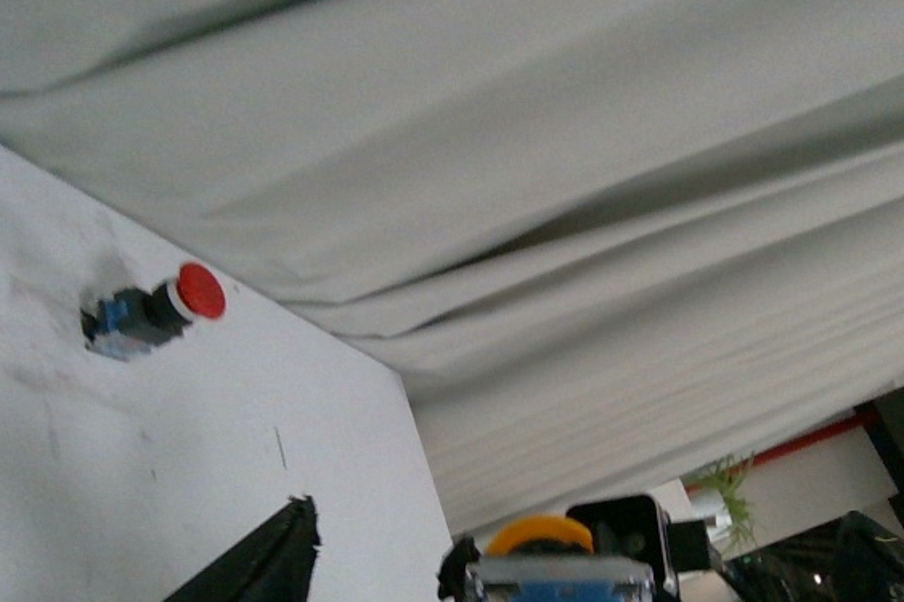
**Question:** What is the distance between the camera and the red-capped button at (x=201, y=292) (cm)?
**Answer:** 38.7 cm

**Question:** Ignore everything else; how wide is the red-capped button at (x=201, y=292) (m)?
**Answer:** 0.034 m

